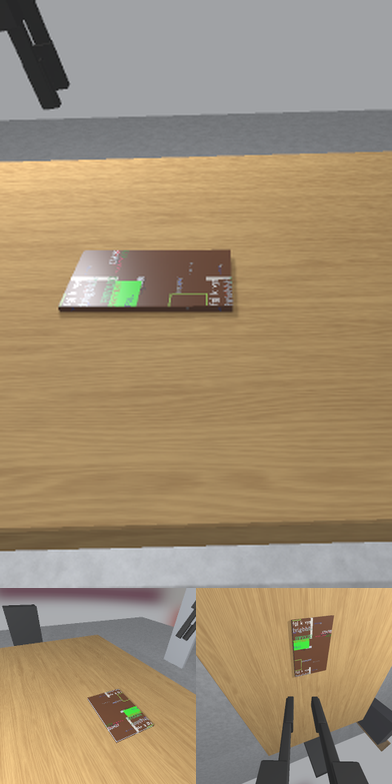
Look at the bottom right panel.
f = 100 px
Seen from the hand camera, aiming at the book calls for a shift up.
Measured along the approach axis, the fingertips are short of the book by 30cm.
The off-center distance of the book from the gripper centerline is 5cm right.
